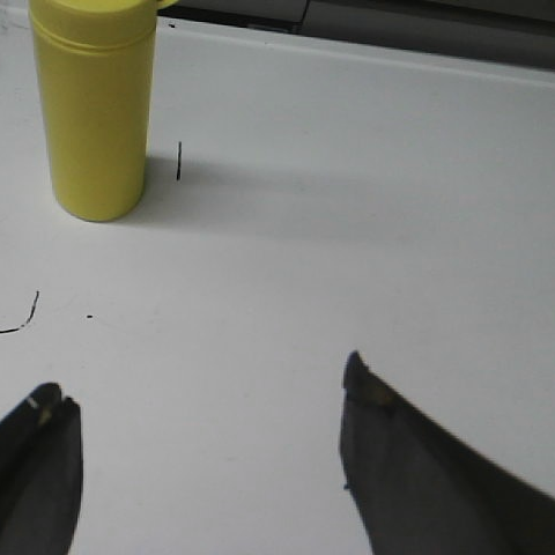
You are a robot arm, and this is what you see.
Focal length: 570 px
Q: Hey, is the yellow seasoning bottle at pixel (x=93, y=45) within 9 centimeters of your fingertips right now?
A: no
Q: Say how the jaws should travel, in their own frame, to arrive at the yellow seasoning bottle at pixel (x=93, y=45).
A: 5.3 centimeters left, then 7.3 centimeters up, then 19.0 centimeters forward
